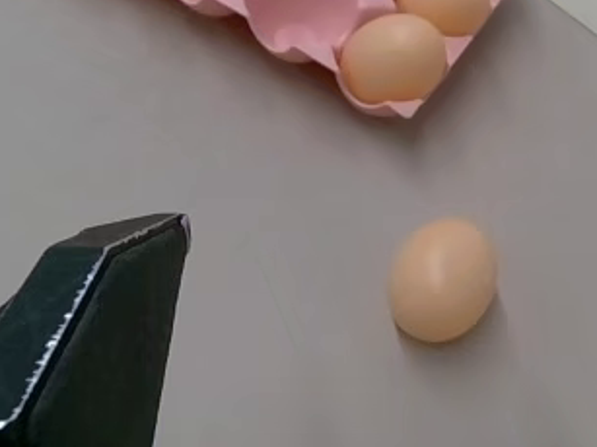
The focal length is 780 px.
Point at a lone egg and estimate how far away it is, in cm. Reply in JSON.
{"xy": [442, 278], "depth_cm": 25.7}
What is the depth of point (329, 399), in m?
0.253
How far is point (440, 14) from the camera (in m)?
0.330
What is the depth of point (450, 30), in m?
0.333
